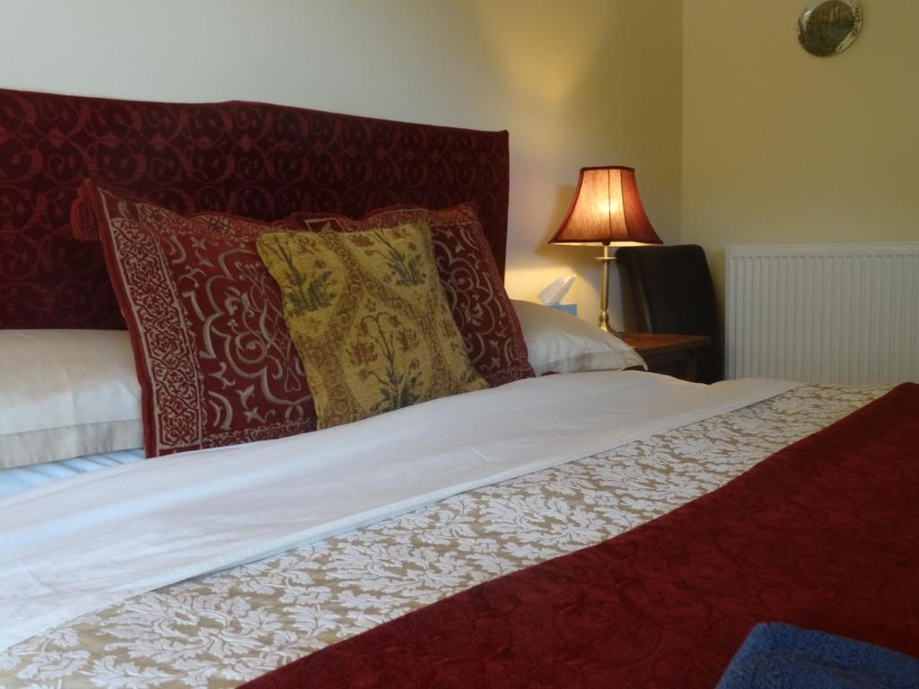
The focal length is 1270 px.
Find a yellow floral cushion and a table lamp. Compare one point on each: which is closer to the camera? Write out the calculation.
Yellow floral cushion: at (368, 318), depth ≈ 269.3 cm
Table lamp: at (606, 221), depth ≈ 406.9 cm
Depths: 269.3 < 406.9
Closer: yellow floral cushion
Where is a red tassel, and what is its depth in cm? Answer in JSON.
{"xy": [83, 217], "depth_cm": 262.4}
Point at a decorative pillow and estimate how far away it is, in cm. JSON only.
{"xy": [202, 326], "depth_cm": 253.8}
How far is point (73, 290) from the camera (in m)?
2.842
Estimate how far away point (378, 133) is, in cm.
344.8
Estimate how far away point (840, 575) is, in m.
1.908
